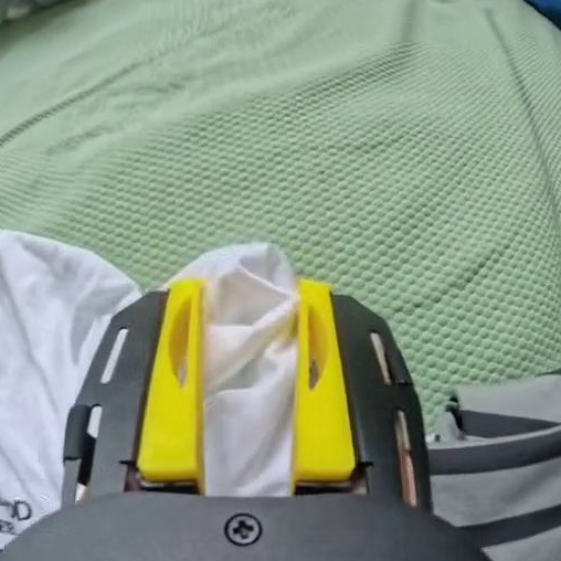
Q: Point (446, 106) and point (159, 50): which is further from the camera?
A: point (159, 50)
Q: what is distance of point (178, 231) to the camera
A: 7.5 in
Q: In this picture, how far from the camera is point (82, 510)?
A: 1.6 in
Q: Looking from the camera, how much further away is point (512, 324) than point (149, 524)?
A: 4.8 in
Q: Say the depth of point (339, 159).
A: 8.2 in
